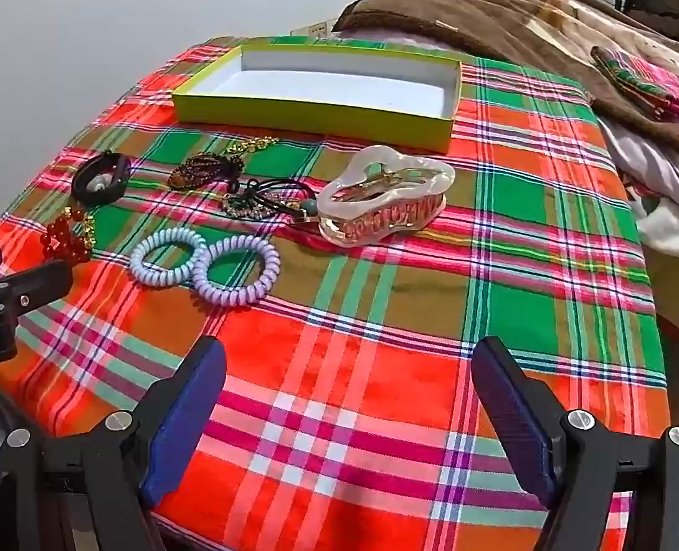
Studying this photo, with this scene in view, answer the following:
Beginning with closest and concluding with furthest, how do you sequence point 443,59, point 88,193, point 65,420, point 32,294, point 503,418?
1. point 503,418
2. point 32,294
3. point 65,420
4. point 88,193
5. point 443,59

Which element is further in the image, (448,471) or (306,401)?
(306,401)

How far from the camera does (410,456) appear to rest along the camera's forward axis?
0.158m

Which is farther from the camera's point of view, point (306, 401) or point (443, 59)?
point (443, 59)

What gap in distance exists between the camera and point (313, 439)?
6.50 inches

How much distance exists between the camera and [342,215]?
21.8 centimetres

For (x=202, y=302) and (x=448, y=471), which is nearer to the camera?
(x=448, y=471)

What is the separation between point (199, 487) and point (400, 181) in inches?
7.98

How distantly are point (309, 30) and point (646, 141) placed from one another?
1.200 m

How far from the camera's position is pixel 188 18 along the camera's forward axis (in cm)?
85.1

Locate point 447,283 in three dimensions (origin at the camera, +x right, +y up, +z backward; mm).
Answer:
(63, -5, -218)

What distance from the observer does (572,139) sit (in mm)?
313

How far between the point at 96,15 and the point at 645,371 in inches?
45.43

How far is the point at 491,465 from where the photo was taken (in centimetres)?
15.1

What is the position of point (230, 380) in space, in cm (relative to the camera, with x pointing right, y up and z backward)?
(-5.5, -5.4, -18.4)

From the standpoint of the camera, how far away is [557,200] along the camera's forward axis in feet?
0.850

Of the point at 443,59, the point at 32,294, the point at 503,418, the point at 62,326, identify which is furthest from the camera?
the point at 443,59

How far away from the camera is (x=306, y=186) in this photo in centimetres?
27.0

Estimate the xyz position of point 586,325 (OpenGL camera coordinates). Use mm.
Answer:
(146, -33, -193)

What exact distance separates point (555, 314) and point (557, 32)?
0.789 meters

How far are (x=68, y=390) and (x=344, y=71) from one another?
16.41 inches

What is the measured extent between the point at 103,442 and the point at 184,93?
37.9 cm

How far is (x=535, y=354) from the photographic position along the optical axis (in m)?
0.186
